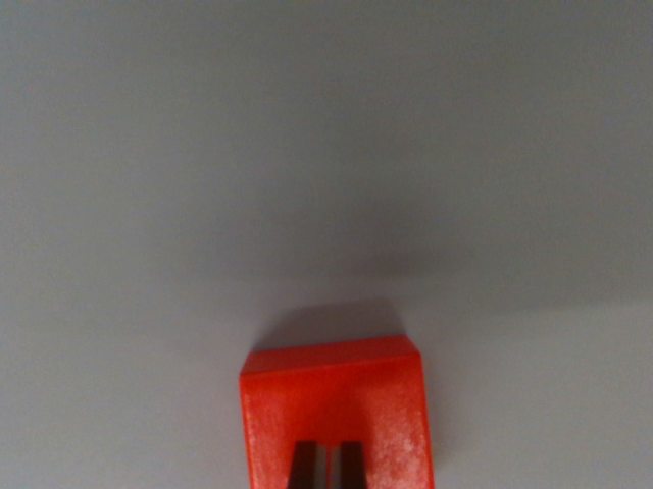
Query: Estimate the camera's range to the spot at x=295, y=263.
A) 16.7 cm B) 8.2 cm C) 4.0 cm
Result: A)
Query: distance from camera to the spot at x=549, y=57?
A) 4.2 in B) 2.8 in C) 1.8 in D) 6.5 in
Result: D)
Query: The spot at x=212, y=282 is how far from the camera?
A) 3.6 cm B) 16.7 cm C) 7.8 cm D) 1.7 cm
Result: B)
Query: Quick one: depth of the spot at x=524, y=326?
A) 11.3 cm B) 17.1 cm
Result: B)
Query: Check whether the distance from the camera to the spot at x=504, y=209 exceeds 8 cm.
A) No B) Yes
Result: B)
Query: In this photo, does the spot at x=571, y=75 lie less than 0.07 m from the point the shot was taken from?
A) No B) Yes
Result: A)
